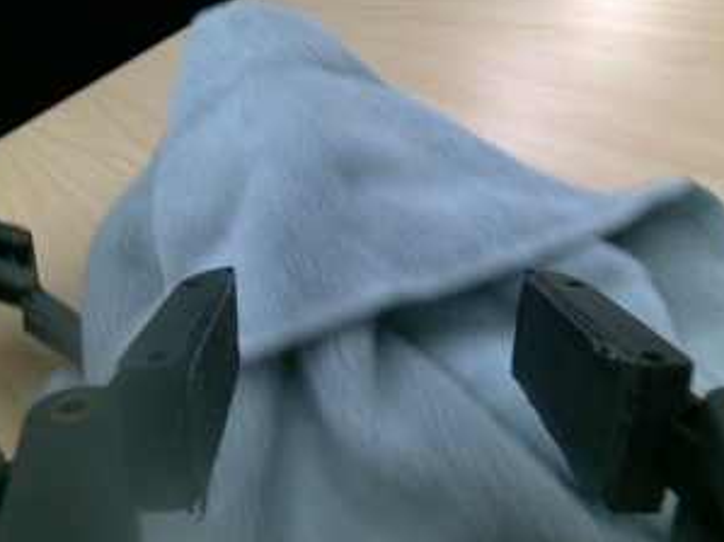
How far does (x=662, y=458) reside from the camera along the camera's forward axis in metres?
0.077

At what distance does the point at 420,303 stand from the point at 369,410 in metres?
0.050

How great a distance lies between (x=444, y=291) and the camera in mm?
204

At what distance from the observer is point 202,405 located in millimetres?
79

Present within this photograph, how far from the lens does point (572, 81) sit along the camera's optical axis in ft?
1.056

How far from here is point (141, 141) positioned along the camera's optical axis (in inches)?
15.54

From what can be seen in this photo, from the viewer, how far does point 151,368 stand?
0.230 ft

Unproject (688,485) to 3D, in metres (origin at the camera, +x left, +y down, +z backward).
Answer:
(-0.044, 0.029, -0.073)

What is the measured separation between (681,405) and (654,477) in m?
0.012

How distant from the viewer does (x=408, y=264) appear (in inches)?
8.33

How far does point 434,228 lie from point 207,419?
15.9 cm

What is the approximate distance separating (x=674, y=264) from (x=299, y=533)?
172 mm

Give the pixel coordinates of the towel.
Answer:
(349,202)

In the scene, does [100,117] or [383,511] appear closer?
[383,511]

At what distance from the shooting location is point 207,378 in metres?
0.080

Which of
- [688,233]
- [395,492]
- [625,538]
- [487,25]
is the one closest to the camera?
[625,538]

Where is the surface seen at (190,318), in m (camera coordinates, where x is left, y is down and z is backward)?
(0.028, 0.008, -0.085)

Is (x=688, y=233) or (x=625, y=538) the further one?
(x=688, y=233)
